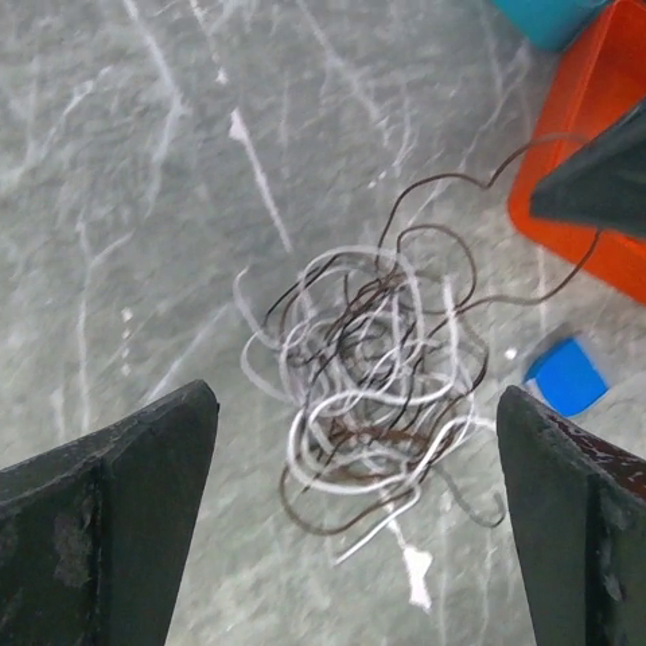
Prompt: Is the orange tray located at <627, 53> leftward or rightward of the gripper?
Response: right

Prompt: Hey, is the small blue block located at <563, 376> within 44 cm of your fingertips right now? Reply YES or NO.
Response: YES

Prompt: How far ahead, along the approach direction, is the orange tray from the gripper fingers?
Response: 37.5 cm

